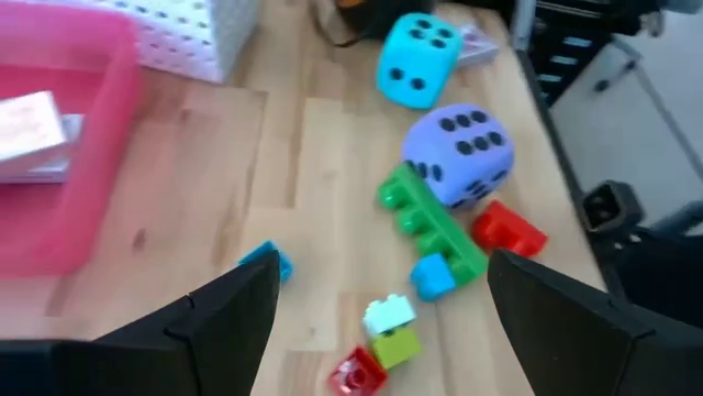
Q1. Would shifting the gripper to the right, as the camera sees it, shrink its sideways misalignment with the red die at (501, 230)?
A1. Yes.

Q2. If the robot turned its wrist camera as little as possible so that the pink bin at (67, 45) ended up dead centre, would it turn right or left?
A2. Left.

